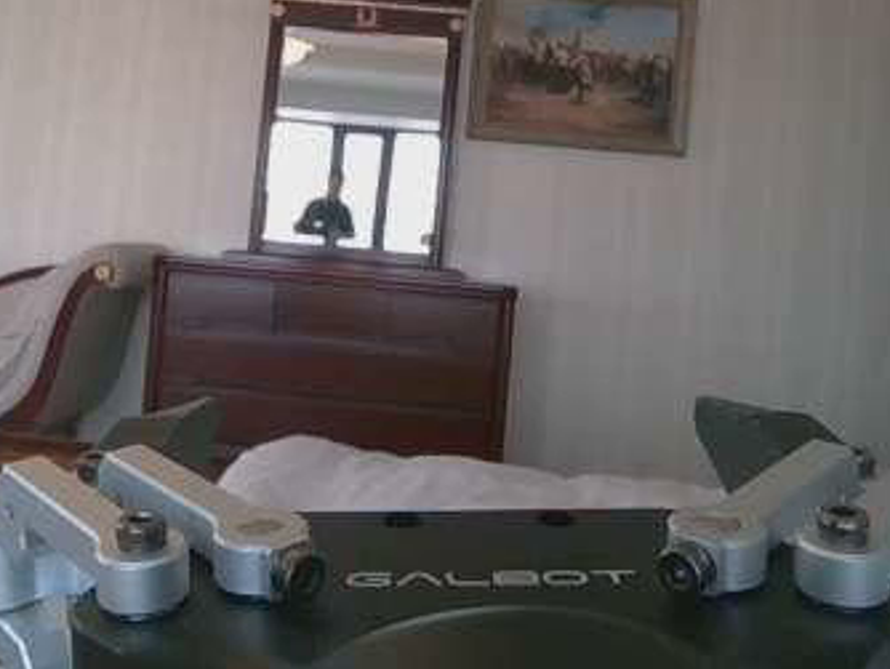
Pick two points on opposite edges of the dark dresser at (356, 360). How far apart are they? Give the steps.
True size ≈ 111.6 cm
Opposite edges: (150, 350), (506, 369)
Apparent size = √((506 − 150)² + (369 − 350)²) = 357 px
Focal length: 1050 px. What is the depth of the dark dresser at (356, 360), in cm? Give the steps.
Depth = focal length × true size / apparent size = 1050 × 111.6 / 357 = 328.2 cm
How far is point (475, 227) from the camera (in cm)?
376.1
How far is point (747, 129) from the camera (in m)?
3.782
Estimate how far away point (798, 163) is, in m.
3.775
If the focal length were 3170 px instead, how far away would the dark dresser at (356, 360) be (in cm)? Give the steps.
Depth = focal length × true size / apparent size = 3170 × 111.6 / 357 = 991.0 cm
